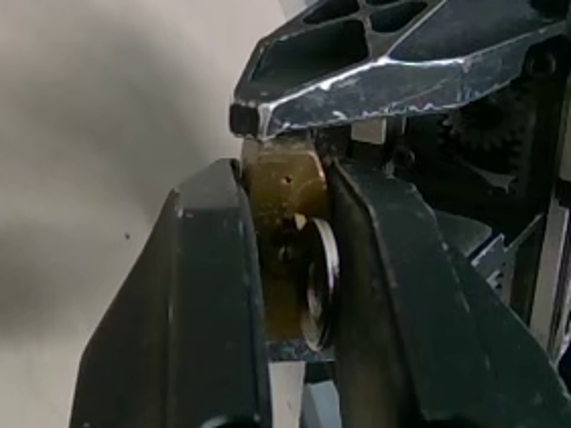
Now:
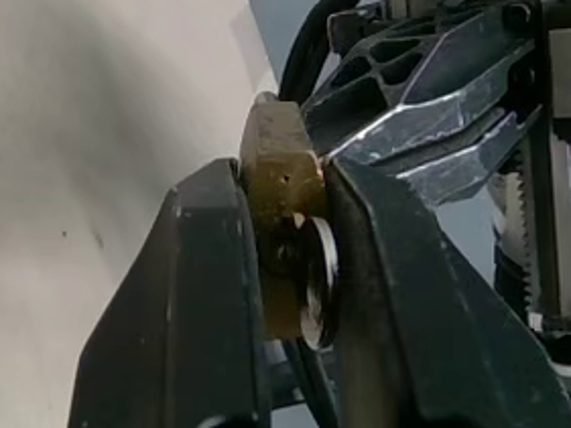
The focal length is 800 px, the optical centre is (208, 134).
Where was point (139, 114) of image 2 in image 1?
[194, 101]
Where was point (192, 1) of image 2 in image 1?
out of view
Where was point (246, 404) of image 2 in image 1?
on the gripper
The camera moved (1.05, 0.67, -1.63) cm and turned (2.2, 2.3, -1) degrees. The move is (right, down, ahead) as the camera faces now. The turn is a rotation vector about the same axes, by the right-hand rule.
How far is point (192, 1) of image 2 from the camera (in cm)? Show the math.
In image 1: out of view, so can't triangulate
Estimated depth ≈ 47.3 cm
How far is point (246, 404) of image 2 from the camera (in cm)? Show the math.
In image 1: it moves with the camera, so can't triangulate
Estimated depth ≈ 6.2 cm
